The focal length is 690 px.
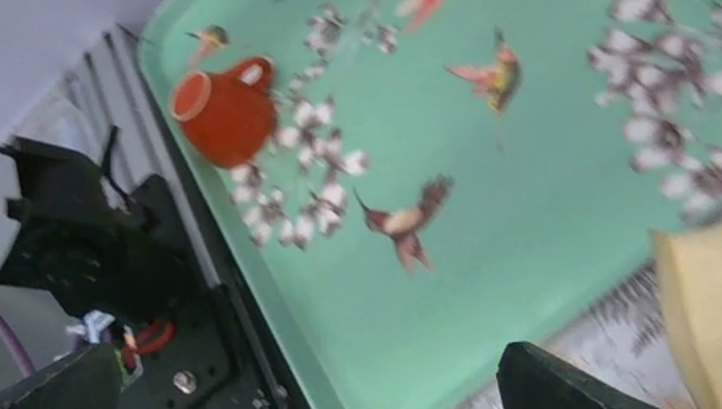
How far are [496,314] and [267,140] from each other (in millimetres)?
220

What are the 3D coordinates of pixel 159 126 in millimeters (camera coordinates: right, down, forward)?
(-167, -64, 567)

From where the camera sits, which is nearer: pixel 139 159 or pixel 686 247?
pixel 686 247

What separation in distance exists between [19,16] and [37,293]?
0.258 meters

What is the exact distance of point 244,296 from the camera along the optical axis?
18.25 inches

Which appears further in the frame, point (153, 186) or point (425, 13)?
point (153, 186)

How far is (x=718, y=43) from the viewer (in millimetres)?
367

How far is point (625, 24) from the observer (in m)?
0.398

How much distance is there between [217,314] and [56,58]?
364 millimetres

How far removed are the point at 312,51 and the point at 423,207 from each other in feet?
0.546

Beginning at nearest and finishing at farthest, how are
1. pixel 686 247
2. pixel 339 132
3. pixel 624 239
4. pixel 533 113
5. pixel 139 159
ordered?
pixel 686 247
pixel 624 239
pixel 533 113
pixel 339 132
pixel 139 159

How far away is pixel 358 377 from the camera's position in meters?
0.391

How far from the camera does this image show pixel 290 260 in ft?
1.473

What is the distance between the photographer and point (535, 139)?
1.298 feet

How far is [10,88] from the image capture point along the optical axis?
26.54 inches

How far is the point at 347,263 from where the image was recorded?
0.426m

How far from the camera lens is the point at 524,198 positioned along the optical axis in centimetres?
38.5

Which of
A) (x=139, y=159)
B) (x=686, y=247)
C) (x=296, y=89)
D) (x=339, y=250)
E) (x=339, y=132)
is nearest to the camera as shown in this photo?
(x=686, y=247)

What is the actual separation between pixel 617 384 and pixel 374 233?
6.45 inches

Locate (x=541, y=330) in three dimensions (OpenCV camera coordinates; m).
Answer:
(0.090, 0.064, 0.347)

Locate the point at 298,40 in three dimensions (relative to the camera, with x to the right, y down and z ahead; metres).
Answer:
(-0.048, -0.121, 0.526)

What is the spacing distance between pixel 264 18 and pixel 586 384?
0.491 metres

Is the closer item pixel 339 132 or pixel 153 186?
pixel 339 132
